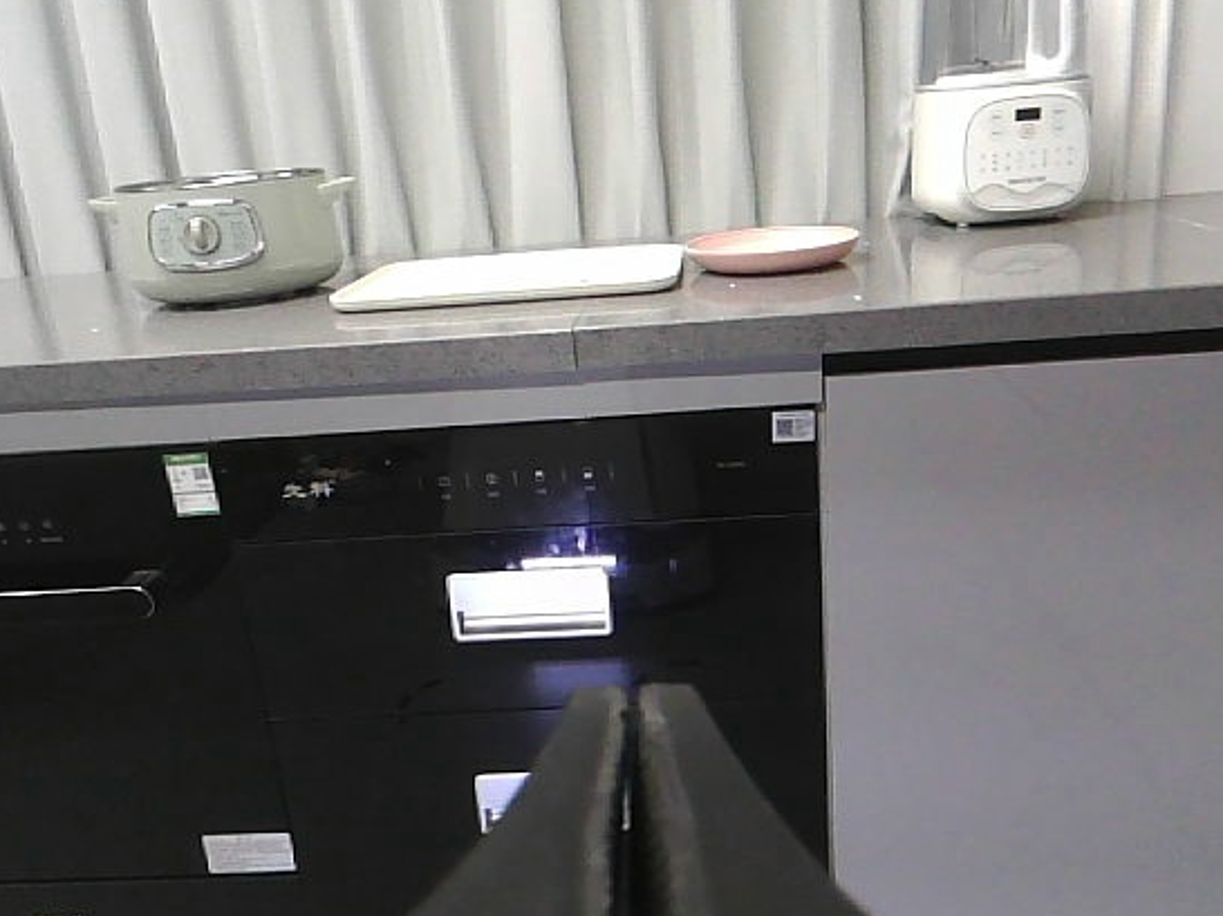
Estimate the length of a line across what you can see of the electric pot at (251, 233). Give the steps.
True size ~ 24.3 cm
Edge pixels: (117, 248), (336, 225)
Apparent size = sqrt((336 - 117)**2 + (248 - 225)**2) = 220 px
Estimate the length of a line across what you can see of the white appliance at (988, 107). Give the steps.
True size ~ 20.3 cm
Edge pixels: (915, 107), (1089, 107)
Apparent size = 1089 - 915 = 174 px
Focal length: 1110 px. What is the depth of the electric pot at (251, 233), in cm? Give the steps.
Depth = focal length * true size / apparent size = 1110 * 24.3 / 220 = 122.6 cm
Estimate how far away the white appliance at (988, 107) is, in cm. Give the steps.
Depth = focal length * true size / apparent size = 1110 * 20.3 / 174 = 129.5 cm
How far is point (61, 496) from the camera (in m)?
1.114
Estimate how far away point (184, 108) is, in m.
1.590
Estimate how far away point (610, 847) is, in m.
0.085
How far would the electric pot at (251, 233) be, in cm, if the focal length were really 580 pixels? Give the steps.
Depth = focal length * true size / apparent size = 580 * 24.3 / 220 = 64.1 cm
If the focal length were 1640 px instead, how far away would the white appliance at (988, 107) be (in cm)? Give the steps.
Depth = focal length * true size / apparent size = 1640 * 20.3 / 174 = 191.3 cm
